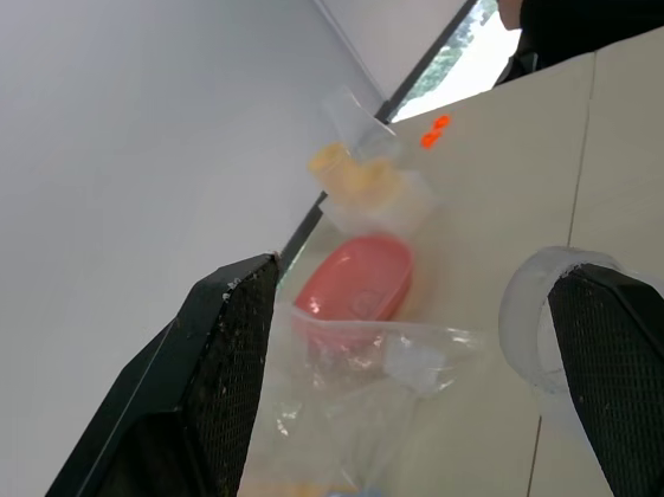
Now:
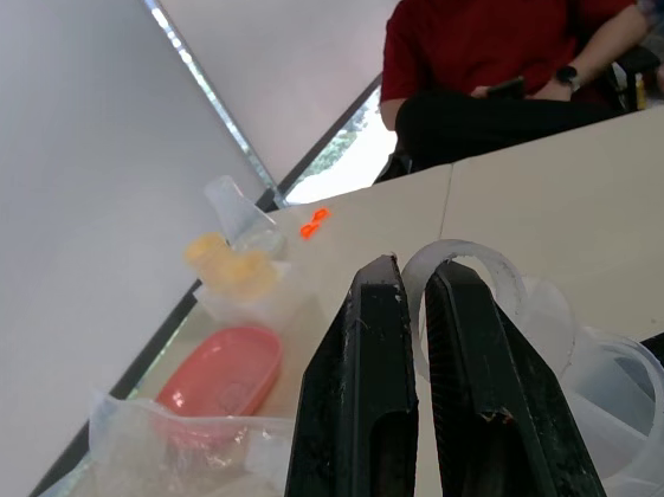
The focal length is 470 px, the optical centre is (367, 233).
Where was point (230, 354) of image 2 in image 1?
[359, 264]
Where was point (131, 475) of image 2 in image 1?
[280, 371]
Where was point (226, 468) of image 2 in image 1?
[367, 369]
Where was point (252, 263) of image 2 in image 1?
[377, 172]
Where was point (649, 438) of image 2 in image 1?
out of view
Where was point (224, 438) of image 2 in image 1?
[363, 341]
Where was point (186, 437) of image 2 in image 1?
[326, 339]
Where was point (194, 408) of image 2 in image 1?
[330, 314]
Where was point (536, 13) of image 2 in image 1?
out of view
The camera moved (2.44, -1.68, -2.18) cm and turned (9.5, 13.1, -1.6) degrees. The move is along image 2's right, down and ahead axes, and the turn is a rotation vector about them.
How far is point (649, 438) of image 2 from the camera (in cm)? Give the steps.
Match in image 1: out of view, so can't triangulate
Estimated depth ≈ 11.5 cm
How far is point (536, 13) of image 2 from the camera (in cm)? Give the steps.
Match in image 1: out of view, so can't triangulate
Estimated depth ≈ 101.6 cm
